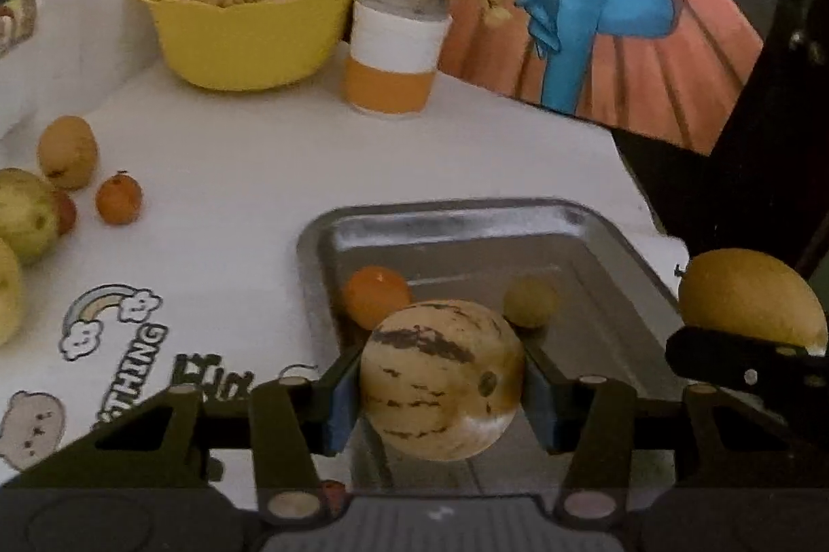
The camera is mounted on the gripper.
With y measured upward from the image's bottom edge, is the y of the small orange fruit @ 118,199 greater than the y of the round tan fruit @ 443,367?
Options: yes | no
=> yes
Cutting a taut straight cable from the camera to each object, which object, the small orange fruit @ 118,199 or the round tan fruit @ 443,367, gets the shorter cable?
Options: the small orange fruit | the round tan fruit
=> the round tan fruit
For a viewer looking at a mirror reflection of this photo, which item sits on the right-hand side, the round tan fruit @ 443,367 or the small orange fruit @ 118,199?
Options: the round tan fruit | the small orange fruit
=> the small orange fruit
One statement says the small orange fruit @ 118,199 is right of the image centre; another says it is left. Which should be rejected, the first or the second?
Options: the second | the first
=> the first
